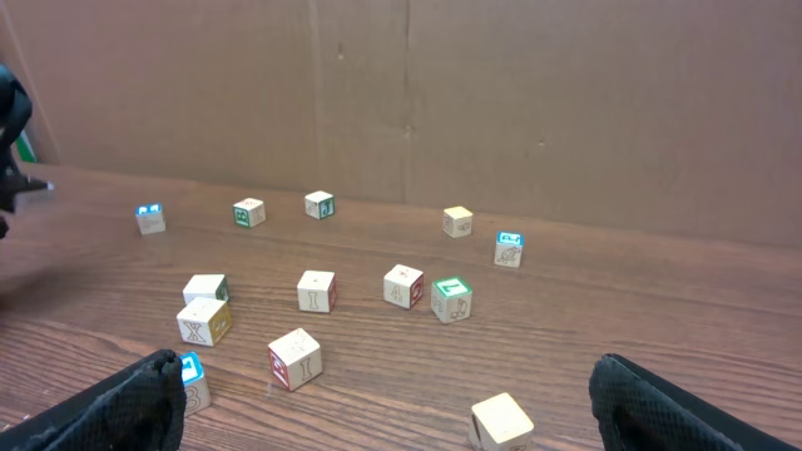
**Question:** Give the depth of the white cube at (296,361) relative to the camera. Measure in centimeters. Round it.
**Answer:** About 31 cm

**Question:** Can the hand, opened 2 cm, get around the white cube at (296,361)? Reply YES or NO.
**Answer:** NO

